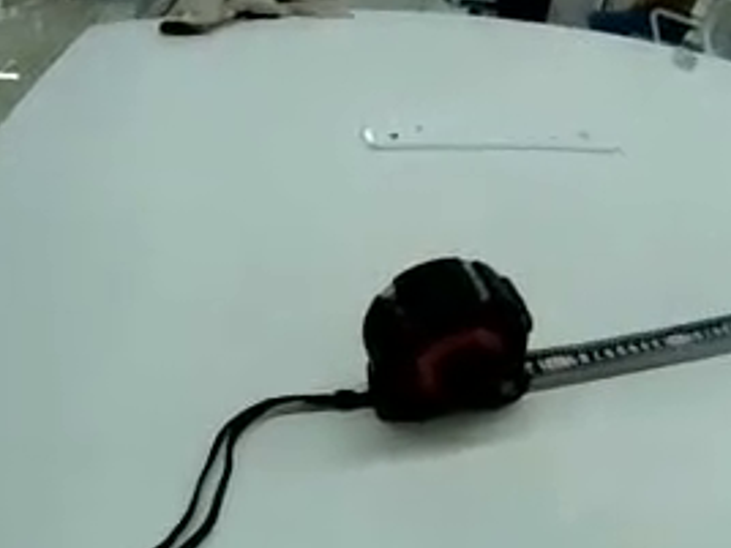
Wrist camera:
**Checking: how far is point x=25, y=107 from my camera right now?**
Its depth is about 65.5 cm.

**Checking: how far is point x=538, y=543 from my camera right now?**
Its depth is about 25.5 cm.

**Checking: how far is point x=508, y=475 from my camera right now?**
Its depth is about 28.8 cm.

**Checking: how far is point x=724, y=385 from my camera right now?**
Its depth is about 33.8 cm.

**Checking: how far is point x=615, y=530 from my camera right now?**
Its depth is about 25.8 cm.

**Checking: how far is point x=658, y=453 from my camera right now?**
Its depth is about 29.6 cm.

